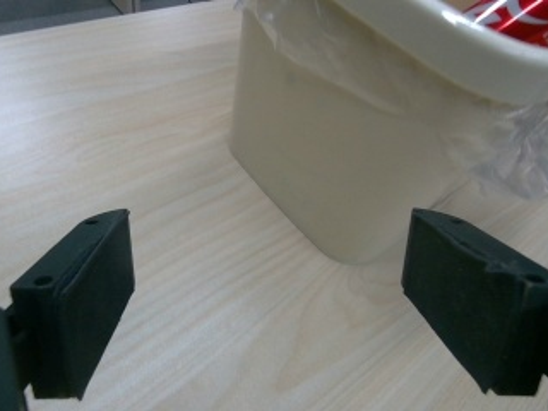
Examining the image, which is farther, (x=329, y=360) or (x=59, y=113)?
(x=59, y=113)

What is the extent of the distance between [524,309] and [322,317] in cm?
15.6

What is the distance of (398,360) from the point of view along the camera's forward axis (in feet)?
0.69

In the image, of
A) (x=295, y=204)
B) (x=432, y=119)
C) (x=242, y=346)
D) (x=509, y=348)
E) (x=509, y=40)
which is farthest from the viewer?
(x=295, y=204)

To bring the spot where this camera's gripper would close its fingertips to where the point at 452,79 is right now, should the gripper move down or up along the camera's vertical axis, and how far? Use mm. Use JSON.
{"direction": "up", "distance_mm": 50}

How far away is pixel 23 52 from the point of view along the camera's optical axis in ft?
0.97

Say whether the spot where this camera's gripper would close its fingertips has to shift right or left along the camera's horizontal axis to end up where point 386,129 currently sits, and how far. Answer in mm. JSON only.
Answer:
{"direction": "right", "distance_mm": 48}

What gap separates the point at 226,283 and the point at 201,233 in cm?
3.6

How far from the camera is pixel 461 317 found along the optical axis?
3.16 inches

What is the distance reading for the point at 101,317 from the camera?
0.08 m

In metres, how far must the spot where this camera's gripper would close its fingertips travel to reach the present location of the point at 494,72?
0.09

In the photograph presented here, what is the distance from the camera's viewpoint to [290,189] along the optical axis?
0.24m

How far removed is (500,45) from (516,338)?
0.10 m

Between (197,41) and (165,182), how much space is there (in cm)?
18.7

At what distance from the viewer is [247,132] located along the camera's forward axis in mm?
248

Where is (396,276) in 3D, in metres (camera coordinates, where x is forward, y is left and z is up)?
(0.244, -0.077, -0.045)

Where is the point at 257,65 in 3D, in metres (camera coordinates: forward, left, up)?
(0.210, 0.010, 0.079)

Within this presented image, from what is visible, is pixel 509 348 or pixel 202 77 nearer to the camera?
pixel 509 348

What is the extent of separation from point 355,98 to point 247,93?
0.09 m

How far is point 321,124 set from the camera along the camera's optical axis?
0.19m

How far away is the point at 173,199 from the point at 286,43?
121 mm

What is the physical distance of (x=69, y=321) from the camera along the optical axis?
0.208 feet

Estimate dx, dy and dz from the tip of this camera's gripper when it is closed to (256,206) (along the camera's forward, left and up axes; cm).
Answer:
(13.8, 1.2, 0.7)

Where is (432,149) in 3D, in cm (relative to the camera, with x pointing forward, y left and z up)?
(15.9, -6.5, 2.3)

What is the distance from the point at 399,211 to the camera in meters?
0.20

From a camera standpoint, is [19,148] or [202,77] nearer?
[19,148]

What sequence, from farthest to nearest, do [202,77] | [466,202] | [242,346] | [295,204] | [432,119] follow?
[202,77] > [466,202] > [295,204] > [242,346] > [432,119]
